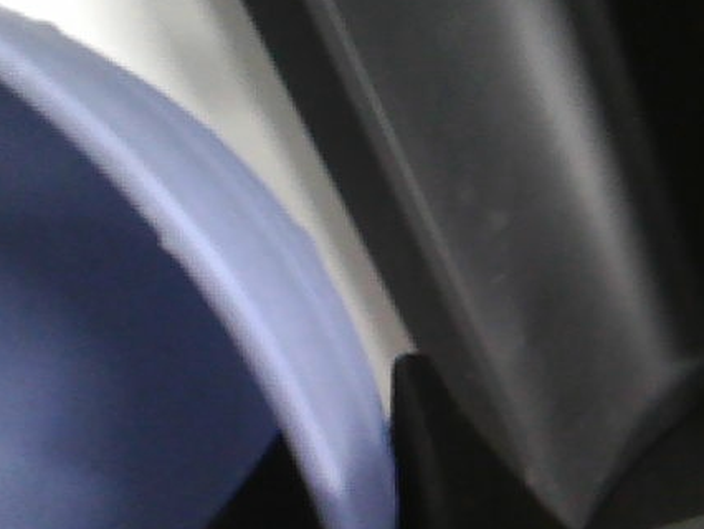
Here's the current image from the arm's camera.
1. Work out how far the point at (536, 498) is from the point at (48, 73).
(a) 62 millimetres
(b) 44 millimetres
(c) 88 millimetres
(a) 62 millimetres
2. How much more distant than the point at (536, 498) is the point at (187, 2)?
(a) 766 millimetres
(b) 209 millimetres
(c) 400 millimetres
(b) 209 millimetres
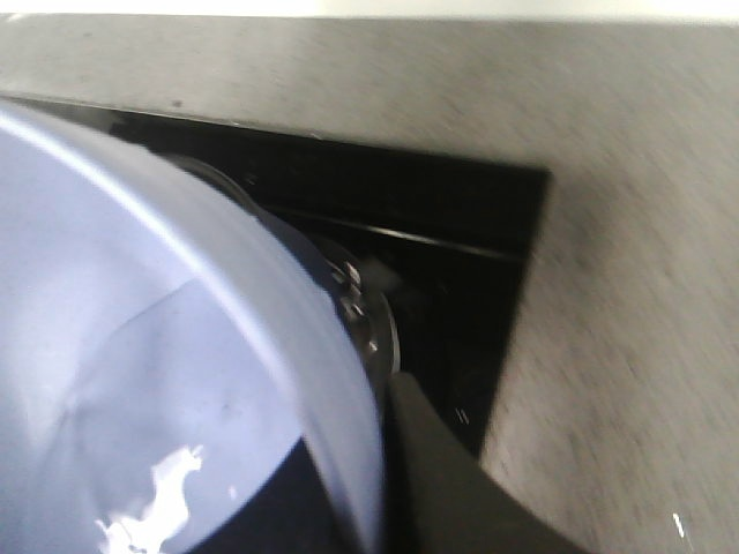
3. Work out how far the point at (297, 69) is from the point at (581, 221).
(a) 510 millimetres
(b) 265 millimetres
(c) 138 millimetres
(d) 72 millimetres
(b) 265 millimetres
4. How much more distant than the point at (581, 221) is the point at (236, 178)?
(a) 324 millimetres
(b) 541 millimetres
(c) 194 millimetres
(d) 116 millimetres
(d) 116 millimetres
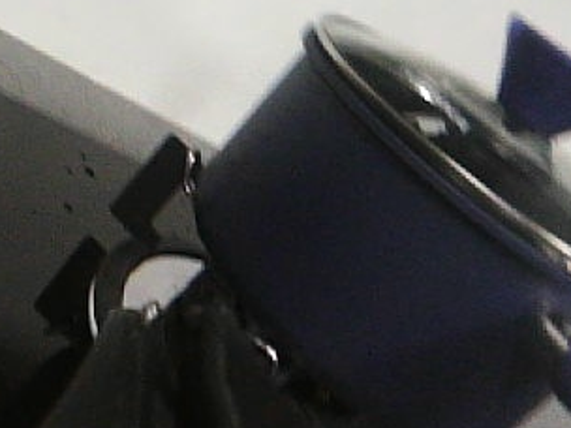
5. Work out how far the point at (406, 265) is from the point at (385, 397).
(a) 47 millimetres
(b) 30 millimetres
(a) 47 millimetres
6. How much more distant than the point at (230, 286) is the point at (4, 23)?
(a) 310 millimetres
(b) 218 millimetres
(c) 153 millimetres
(b) 218 millimetres
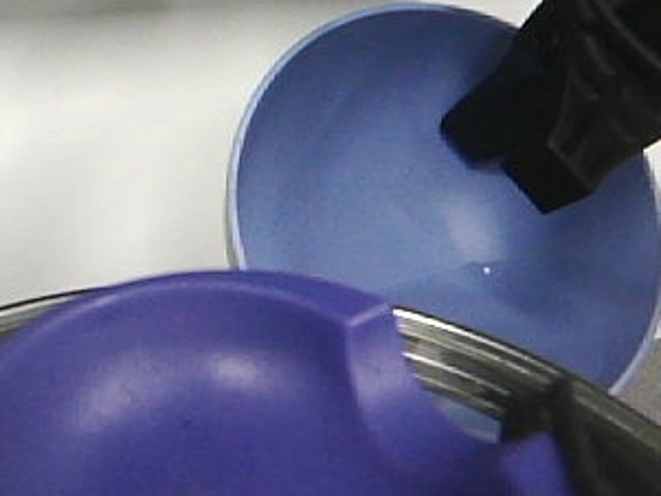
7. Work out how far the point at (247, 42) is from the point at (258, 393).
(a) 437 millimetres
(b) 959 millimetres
(a) 437 millimetres
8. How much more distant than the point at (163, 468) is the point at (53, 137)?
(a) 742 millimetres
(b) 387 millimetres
(b) 387 millimetres
